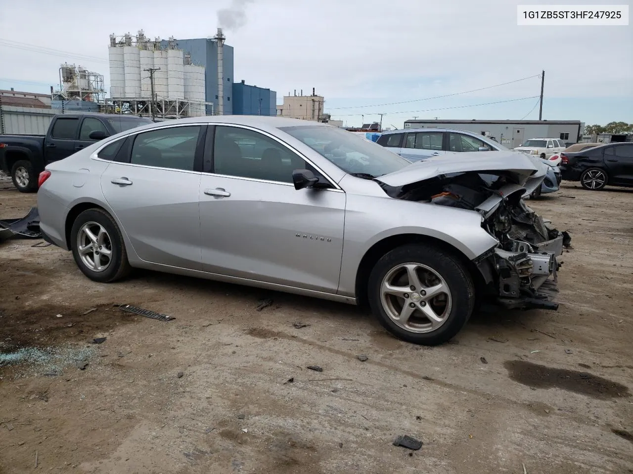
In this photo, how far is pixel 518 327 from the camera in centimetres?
419

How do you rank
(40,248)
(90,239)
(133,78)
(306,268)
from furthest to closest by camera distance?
(133,78)
(40,248)
(90,239)
(306,268)

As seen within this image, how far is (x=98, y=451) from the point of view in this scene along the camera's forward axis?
2.56 meters

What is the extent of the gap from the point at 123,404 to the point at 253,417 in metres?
0.79

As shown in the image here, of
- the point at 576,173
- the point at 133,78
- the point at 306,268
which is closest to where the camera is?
the point at 306,268

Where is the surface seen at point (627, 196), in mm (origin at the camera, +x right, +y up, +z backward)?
(8911, 1170, -14469)

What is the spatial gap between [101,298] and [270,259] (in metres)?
1.79

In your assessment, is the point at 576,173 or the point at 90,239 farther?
the point at 576,173

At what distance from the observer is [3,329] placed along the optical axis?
4027 mm

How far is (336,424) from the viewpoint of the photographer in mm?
2803

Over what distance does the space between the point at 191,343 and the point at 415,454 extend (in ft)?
6.34

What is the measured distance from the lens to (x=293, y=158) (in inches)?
162

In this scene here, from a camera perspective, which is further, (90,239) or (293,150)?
(90,239)

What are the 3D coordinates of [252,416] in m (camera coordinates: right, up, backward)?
(-0.36, -1.02, -2.87)

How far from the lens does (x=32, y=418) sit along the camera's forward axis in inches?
111

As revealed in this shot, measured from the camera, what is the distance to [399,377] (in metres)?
3.32

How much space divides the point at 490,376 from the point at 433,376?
38cm

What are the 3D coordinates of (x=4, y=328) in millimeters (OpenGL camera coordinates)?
(-2504, -736, -4047)

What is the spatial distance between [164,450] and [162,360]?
3.38 ft

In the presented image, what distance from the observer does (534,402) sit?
3.04 m

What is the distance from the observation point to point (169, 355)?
142 inches

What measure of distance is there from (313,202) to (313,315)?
104 centimetres
